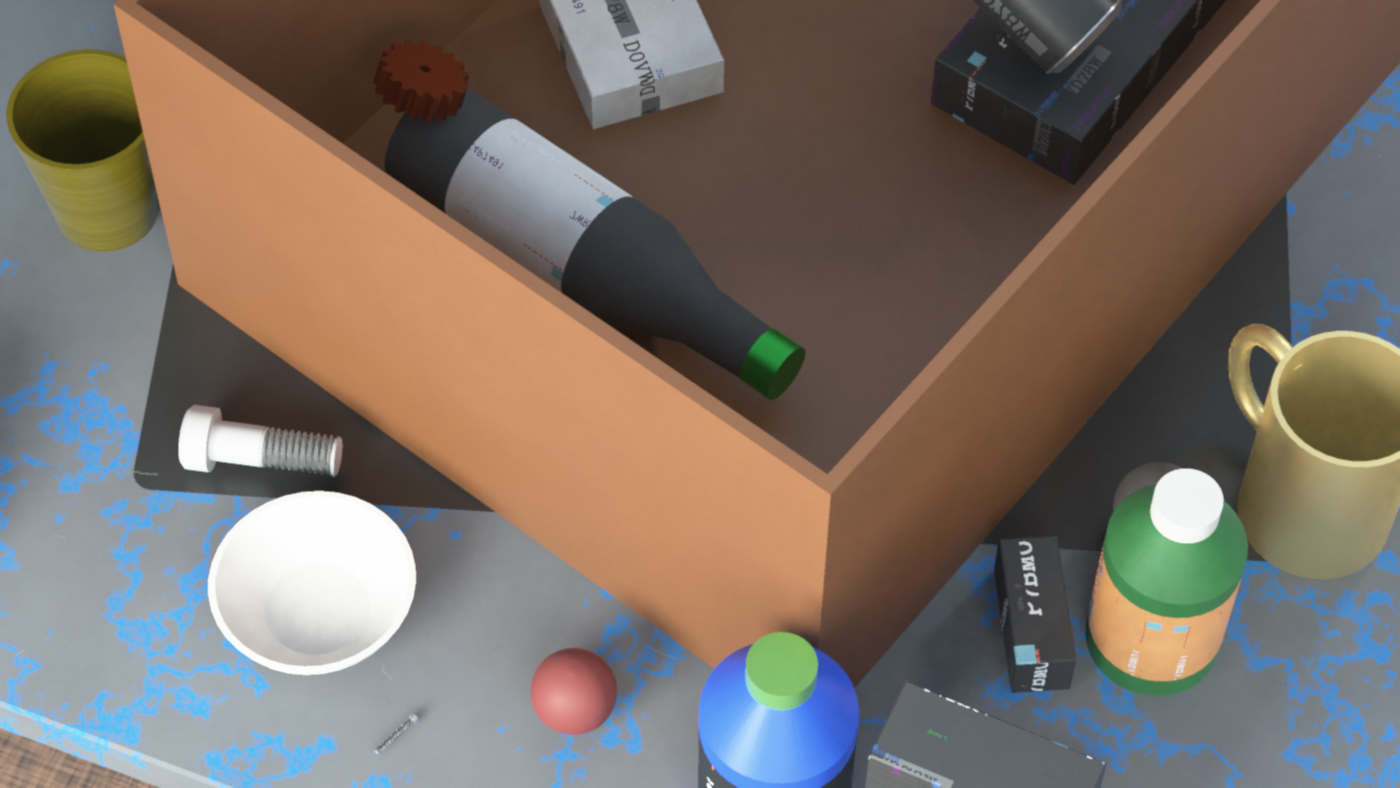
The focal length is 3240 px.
Prompt: Now find how far the bolt at (397,733) is from the spot at pixel (217,574). Report lengths in metres. Roughly is fine.
Response: 0.1 meters

Prompt: what is distance of the cup at (85,129) to the camera
Options: 1.0 meters | 2.6 meters | 1.6 meters
Response: 1.6 meters

Prompt: How far away from the viewer does the bolt at (397,733) sit?
Options: 0.4 meters | 1.5 meters | 0.8 meters
Response: 1.5 meters

Prompt: How far apart are the gear at (421,80) and the cup at (85,129) in real space, point to point?
Options: 0.1 meters | 0.3 meters | 0.2 meters
Response: 0.2 meters

